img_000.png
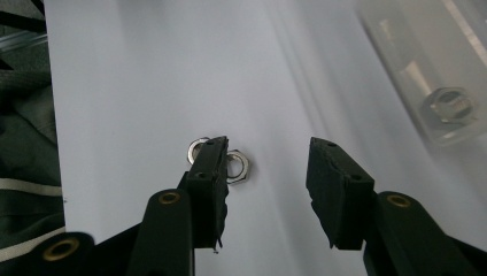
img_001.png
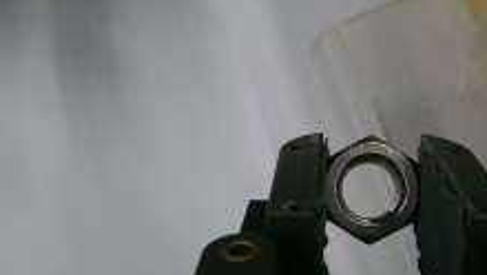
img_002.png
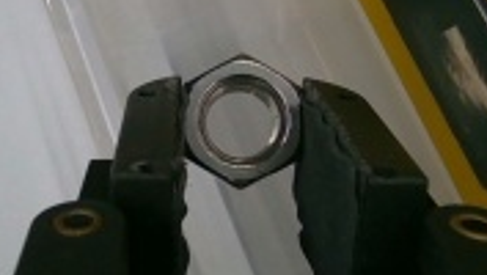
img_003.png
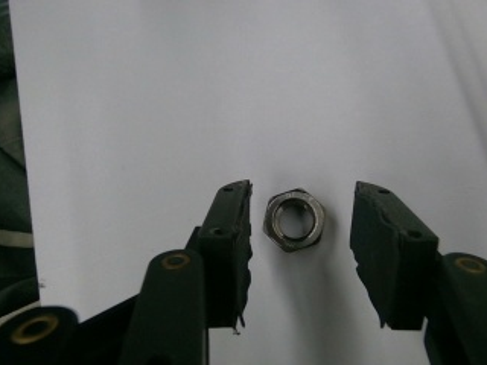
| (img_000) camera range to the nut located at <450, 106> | 6.5 in |
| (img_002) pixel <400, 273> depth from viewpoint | 3.0 in |
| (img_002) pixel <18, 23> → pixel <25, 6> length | 0.3 in |
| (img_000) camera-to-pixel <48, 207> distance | 10.9 in |
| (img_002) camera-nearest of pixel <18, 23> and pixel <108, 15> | pixel <108, 15> |
